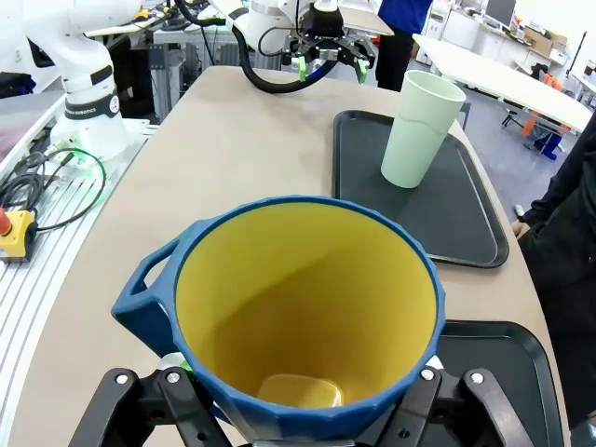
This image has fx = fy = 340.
How far does the camera sit from the mug seen at (307, 308)? Use centimeters. Round it.
15
How much more remote from the camera is the spot at pixel (358, 193) than the spot at pixel (435, 390)? Use centimeters. Round it.
38
For this image, determine the depth of the spot at pixel (74, 246). Use centimeters. Round it.
51
